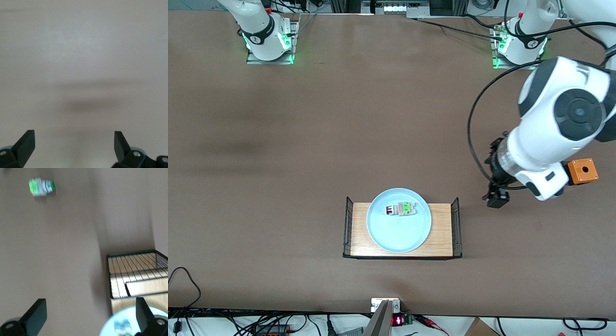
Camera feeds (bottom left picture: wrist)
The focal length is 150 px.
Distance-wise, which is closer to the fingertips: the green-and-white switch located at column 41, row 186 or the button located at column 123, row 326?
It would be the button.
